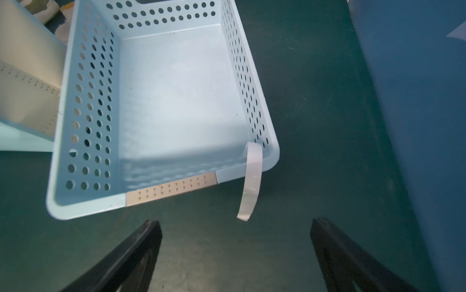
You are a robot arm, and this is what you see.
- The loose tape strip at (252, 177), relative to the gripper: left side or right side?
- right
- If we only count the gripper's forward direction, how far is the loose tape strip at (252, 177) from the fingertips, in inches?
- 2.5in
